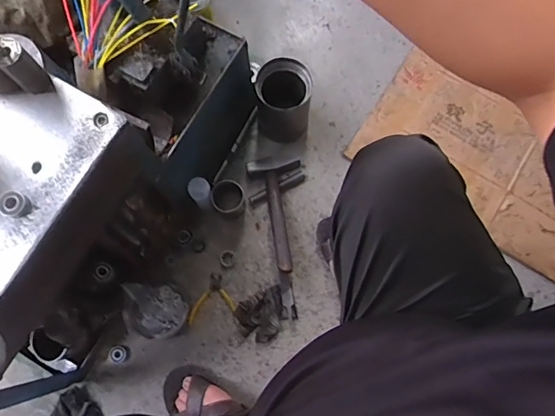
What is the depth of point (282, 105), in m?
0.924
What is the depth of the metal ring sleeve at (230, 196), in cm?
97.1
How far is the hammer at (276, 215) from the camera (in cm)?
96.2
